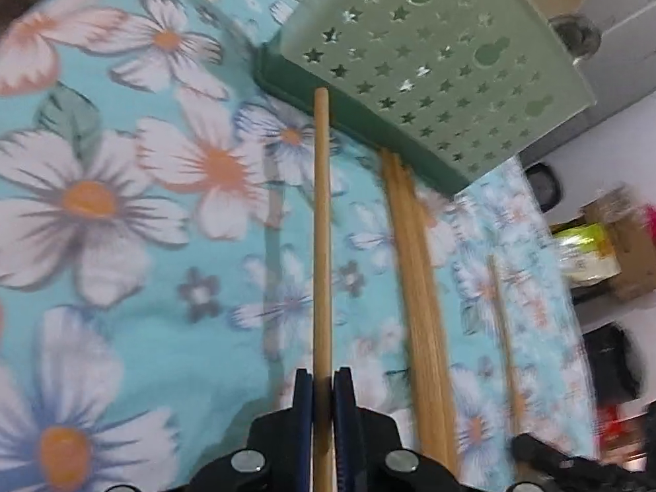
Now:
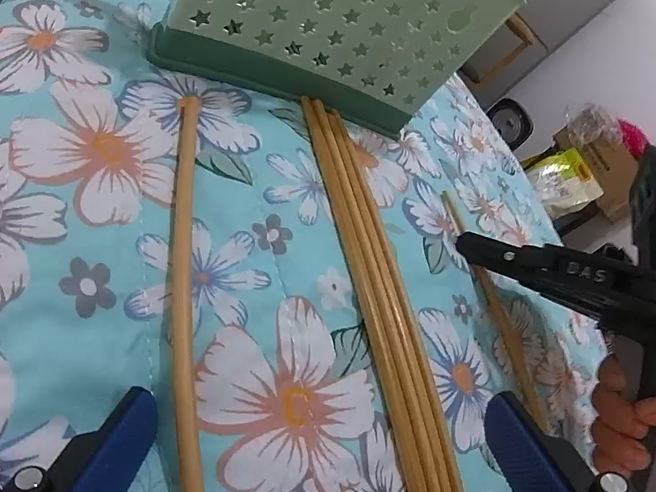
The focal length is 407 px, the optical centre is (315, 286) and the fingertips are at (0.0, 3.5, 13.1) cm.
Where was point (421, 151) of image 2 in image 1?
[471, 216]
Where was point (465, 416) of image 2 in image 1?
[472, 462]
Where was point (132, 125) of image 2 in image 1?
[244, 147]
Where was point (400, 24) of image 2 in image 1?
[484, 102]
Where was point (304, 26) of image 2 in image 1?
[402, 85]
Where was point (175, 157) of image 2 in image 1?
[278, 185]
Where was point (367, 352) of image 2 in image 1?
[410, 394]
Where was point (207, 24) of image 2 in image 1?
[317, 63]
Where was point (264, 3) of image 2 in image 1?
[373, 57]
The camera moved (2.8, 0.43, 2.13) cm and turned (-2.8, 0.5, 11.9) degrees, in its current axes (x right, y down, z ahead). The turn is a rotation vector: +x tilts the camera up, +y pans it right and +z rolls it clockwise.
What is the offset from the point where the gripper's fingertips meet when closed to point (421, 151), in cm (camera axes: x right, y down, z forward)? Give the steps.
Same point in image 1: (471, 216)
Lens distortion: too large to triangulate
Depth by eye ~ 28.3 cm
Right of the camera ~ 7.8 cm
Down from the camera ~ -10.0 cm
Offset = (right, down, depth) - fingertips = (7.8, -10.0, 28.3) - (0.0, 3.5, 13.1) = (7.8, -13.5, 15.2) cm
Between the fingers? no
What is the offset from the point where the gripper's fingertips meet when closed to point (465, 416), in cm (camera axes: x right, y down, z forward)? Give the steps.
Same point in image 1: (472, 462)
Lens distortion: too large to triangulate
Depth by eye ~ 16.8 cm
Right of the camera ~ 6.7 cm
Down from the camera ~ 5.9 cm
Offset = (right, down, depth) - fingertips = (6.7, 5.9, 16.8) - (0.0, 3.5, 13.1) = (6.7, 2.4, 3.7) cm
Between the fingers? no
